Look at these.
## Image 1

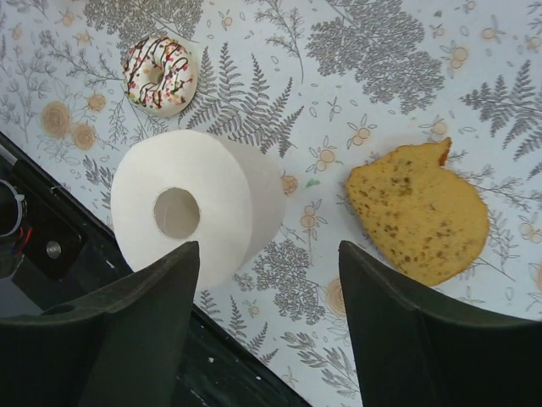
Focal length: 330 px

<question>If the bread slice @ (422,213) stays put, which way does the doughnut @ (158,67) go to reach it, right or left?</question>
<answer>Right</answer>
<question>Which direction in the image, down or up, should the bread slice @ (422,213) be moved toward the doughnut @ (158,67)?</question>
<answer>Up</answer>
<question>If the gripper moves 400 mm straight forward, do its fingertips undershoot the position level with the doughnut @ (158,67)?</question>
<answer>Nope</answer>
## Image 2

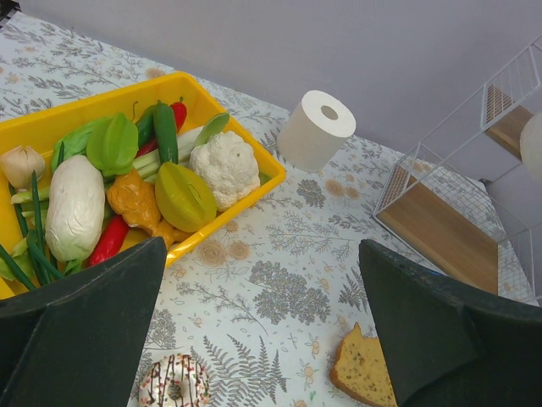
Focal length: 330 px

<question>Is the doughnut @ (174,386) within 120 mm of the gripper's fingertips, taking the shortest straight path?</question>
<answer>Nope</answer>
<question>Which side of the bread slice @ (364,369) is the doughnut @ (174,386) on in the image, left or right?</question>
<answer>Left</answer>
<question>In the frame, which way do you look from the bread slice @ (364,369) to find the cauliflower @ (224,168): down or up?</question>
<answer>Up</answer>
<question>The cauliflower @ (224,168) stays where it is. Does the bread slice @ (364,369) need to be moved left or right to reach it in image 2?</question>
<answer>Left</answer>
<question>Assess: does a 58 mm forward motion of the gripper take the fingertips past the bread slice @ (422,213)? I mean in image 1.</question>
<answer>Nope</answer>
